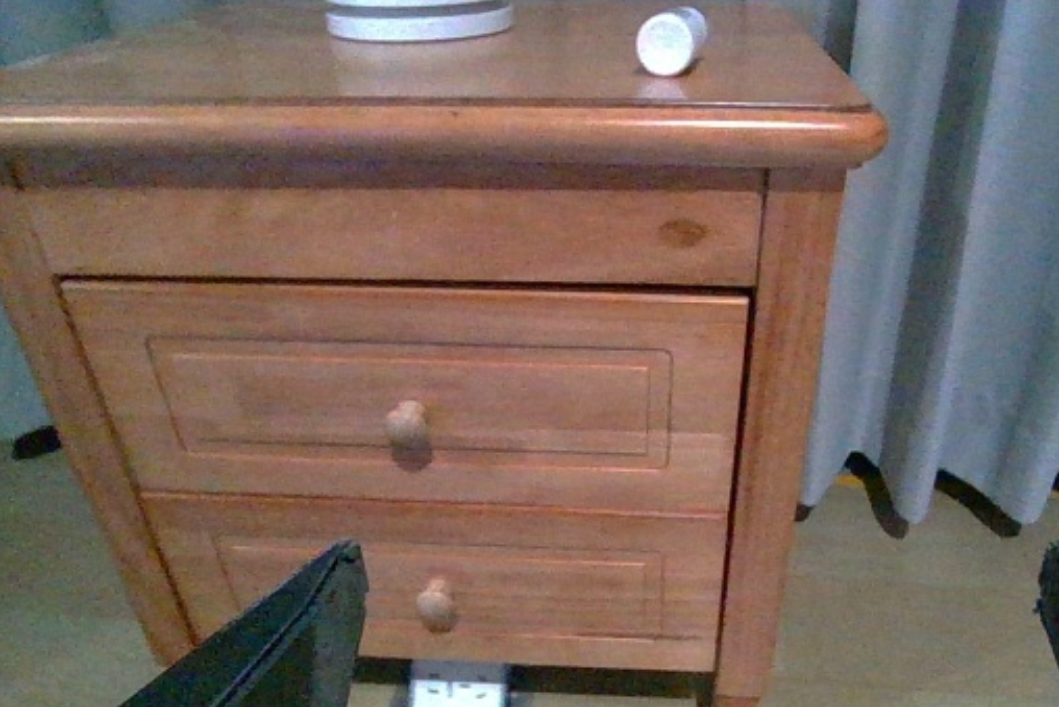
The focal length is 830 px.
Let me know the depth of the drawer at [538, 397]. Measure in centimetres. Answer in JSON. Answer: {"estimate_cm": 48.7}
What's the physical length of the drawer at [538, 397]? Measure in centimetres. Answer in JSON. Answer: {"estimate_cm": 38.9}
